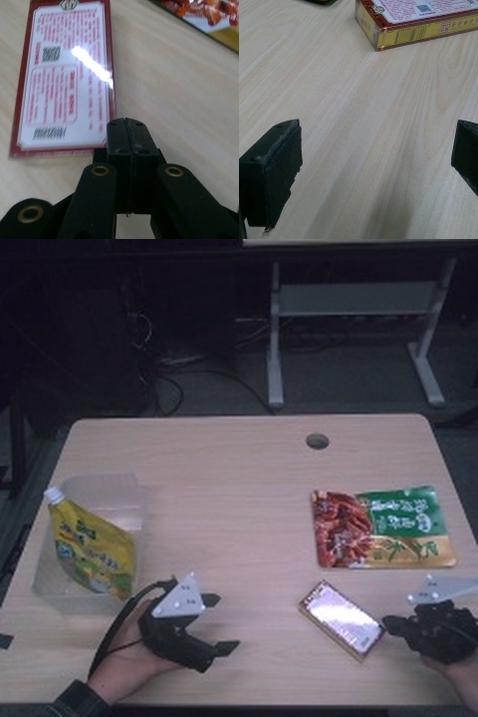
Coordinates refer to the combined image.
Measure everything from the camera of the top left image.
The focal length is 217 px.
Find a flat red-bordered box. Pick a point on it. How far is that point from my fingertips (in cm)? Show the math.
Where the fingertips would meet: pixel (119, 132), depth ≈ 11.2 cm
Flat red-bordered box: pixel (63, 75), depth ≈ 13.2 cm
Forward = object depth − fingertip depth = 13.2 − 11.2 = 2.0 cm
Right of the fingertips ≈ -3.3 cm
Down from the fingertips ≈ -3.3 cm
Distance = √(forward² + right² + down²) = √(2.0² + (-3.3)² + (-3.3)²) = 5.1 cm
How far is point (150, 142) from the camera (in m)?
0.08
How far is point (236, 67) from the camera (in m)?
0.15
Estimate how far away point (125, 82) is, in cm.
15.2
